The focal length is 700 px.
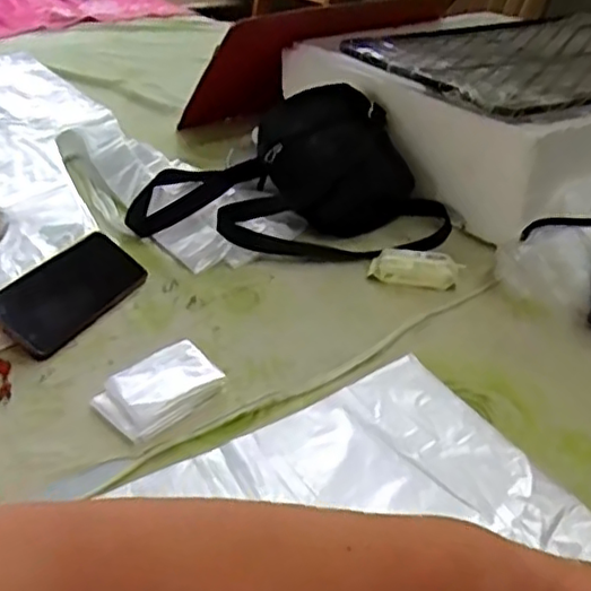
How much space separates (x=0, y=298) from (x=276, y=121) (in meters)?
0.41

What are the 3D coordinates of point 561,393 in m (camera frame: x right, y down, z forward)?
(0.234, 0.087, 0.616)

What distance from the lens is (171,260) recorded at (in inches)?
31.50

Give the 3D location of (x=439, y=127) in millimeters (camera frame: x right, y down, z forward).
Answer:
(171, -201, 825)

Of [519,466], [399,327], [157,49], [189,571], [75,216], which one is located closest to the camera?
[189,571]

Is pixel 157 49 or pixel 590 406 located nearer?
pixel 590 406

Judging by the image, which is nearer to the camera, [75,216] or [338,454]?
[338,454]

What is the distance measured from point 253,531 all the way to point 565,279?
54.3cm

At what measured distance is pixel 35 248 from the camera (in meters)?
0.73

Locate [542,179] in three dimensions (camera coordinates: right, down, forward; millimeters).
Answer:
(269, -127, 754)

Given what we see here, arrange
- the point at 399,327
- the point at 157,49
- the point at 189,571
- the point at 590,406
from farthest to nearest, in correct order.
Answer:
the point at 157,49 → the point at 399,327 → the point at 590,406 → the point at 189,571

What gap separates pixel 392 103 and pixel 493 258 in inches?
9.85

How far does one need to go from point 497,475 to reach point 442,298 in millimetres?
239

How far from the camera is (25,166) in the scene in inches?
35.64

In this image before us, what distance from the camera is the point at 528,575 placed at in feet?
1.03

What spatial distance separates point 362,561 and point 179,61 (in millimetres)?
1319

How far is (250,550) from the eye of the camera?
27.9 centimetres

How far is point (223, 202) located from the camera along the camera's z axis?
830 mm

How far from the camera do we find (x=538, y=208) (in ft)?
2.52

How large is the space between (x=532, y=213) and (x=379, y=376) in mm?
291

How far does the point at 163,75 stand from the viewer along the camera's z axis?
4.685 ft

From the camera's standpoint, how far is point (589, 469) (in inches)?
21.82

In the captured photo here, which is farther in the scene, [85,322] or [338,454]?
[85,322]
